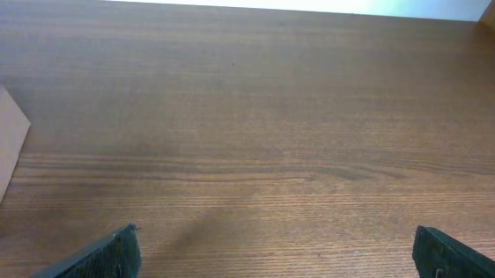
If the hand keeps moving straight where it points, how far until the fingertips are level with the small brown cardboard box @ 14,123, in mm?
177 millimeters forward.
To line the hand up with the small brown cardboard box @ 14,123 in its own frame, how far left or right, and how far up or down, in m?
Move the gripper 0.254 meters left and 0.030 meters down.
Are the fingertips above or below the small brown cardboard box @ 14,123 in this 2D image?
The fingertips appear below the small brown cardboard box @ 14,123 in the 2D image.
